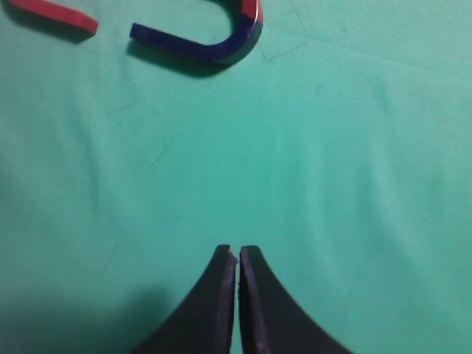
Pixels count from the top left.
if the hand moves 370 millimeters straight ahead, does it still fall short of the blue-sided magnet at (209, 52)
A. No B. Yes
A
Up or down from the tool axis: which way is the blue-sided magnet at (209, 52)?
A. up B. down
A
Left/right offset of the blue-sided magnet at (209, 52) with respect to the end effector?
14 millimeters left
